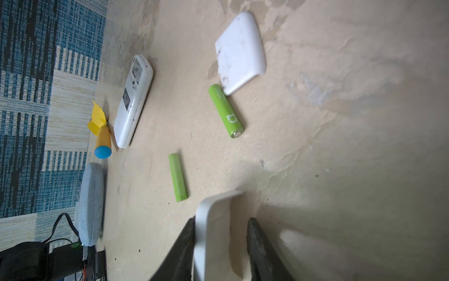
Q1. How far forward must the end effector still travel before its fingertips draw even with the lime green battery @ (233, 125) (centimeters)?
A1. ~3.8 cm

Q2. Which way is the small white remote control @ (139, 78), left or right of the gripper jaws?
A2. left

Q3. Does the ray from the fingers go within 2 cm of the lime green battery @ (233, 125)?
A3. nope

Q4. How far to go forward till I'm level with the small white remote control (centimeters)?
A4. ~16.4 cm

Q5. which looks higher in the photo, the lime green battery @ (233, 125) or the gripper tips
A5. the lime green battery @ (233, 125)

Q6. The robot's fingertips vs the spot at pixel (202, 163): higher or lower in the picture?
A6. lower

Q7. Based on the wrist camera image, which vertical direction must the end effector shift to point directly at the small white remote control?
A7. up

